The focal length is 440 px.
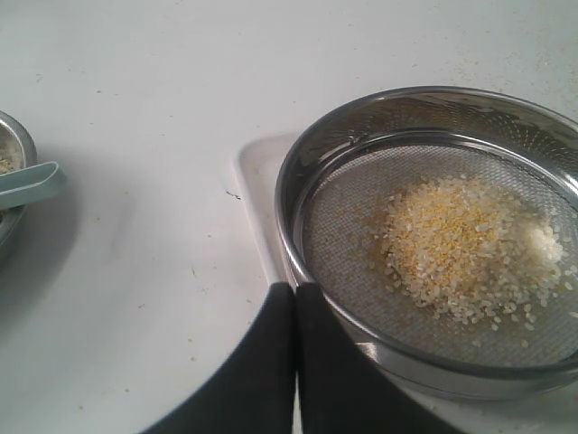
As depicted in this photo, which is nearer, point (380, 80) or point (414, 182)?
point (414, 182)

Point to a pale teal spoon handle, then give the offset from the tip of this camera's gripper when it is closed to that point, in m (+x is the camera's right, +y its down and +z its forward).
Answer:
(31, 186), offset (-0.141, -0.037, 0.124)

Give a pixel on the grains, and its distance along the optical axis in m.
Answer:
(461,245), 0.275 m

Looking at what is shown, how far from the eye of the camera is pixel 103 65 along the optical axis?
45.6 cm

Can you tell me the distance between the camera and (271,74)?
0.446 metres

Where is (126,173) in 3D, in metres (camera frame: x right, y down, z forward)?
(-0.123, -0.018, 0.342)

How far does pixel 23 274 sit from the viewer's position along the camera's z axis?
0.276 metres

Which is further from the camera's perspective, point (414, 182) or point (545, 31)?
point (545, 31)

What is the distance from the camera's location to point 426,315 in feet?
0.825

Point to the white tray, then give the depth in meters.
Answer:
(256, 181), 0.334 meters

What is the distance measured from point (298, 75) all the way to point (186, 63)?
0.386ft

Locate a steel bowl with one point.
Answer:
(10, 148)

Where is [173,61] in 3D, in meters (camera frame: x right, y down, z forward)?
(-0.118, -0.141, 0.465)

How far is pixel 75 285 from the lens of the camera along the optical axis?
0.889 feet

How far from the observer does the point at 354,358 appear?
0.262 ft

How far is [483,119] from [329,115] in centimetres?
11.3

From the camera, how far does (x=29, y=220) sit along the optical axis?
0.307 meters

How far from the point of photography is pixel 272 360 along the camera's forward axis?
0.079 metres

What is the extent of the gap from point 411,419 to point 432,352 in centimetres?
19.3

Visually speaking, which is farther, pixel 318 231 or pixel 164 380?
pixel 318 231

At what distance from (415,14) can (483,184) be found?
31.7cm
